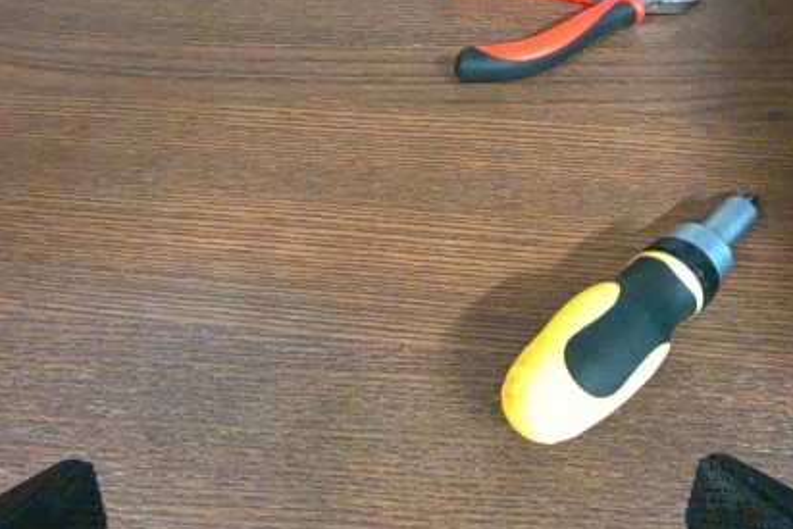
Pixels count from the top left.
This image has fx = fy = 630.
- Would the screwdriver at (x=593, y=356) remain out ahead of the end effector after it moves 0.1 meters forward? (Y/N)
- N.
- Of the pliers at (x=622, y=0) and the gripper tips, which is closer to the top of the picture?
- The pliers at (x=622, y=0).
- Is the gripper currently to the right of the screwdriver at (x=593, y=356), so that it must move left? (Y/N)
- N.
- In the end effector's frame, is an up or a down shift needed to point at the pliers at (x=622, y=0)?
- Up.
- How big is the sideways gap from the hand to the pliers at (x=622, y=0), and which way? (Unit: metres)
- 0.090 meters right.
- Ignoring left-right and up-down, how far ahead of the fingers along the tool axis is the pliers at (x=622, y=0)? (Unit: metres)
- 0.204 meters.
